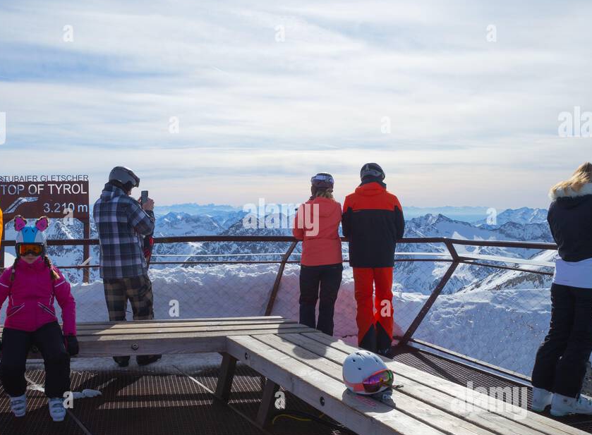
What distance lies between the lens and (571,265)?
4.46 meters

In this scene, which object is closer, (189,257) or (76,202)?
(189,257)

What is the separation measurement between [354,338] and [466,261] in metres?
1.53

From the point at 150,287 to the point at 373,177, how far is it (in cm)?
234

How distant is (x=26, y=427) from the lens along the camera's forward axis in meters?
4.23

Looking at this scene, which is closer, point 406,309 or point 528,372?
point 406,309

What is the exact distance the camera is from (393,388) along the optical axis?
3.34 metres

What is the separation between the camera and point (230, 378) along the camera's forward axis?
194 inches

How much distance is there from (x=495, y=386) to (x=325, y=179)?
2348mm

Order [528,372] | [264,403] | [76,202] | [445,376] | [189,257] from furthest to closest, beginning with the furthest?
[528,372]
[76,202]
[189,257]
[445,376]
[264,403]

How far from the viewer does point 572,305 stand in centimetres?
454

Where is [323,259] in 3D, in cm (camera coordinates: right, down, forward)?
(26, 39, 603)

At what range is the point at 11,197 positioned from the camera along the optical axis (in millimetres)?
12588

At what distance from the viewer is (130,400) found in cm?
489

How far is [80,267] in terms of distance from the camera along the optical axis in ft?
21.9

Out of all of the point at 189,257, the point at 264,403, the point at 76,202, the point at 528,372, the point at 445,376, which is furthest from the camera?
the point at 528,372

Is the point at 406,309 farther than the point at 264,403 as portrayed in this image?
Yes

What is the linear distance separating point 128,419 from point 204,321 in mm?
1204

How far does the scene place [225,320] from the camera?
5.48m

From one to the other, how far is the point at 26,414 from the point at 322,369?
7.53 feet

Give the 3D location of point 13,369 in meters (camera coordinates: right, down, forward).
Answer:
(-1.91, 1.03, 4.28)

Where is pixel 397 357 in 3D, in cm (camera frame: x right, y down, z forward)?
(100, 138, 629)

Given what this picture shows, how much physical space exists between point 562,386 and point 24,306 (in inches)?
147
